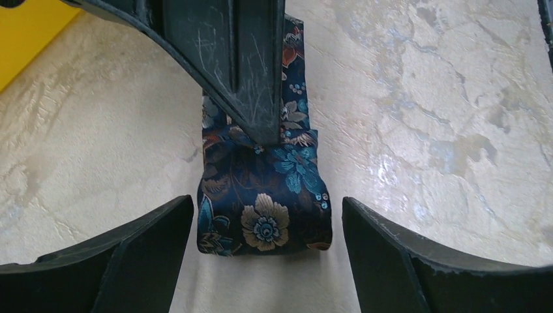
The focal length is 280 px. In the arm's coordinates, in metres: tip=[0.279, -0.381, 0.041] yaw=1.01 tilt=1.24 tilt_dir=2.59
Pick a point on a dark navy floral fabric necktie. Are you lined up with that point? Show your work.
Dark navy floral fabric necktie: at (263, 216)
Where the gripper would land if lowered vertically: (266, 204)
Gap right in the picture ~ 0.000 m
Gap up in the picture ~ -0.009 m
Picture right, in the arm's axes = (cos(yaw), sin(yaw)) = (cos(1.01), sin(1.01)) = (0.532, 0.847)
Picture up, in the arm's axes = (-sin(yaw), cos(yaw)) = (-0.847, 0.532)
Move = gap right * picture right + gap up * picture up = 0.000 * (0.532, 0.847) + (-0.009) * (-0.847, 0.532) = (0.008, -0.005) m
Goal = tip + move = (0.279, -0.381) + (0.008, -0.005) = (0.287, -0.386) m
Distance to move = sqrt(0.008**2 + (-0.005)**2) = 0.009 m
Lined up (within 0.02 m)? 0.009 < 0.02, so yes
